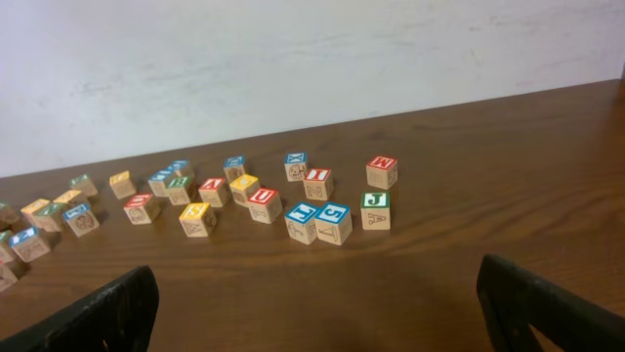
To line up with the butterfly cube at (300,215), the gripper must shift left.
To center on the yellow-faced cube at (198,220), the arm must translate left.
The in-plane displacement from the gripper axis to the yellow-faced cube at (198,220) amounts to 13 cm left and 13 cm down.
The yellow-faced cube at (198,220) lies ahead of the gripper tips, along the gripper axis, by 25 cm.
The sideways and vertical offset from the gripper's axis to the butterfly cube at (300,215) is 1 cm left and 11 cm down.
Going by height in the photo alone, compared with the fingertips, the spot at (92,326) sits lower.
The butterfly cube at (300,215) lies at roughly 34 cm from the camera.
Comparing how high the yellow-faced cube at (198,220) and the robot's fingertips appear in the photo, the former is higher.
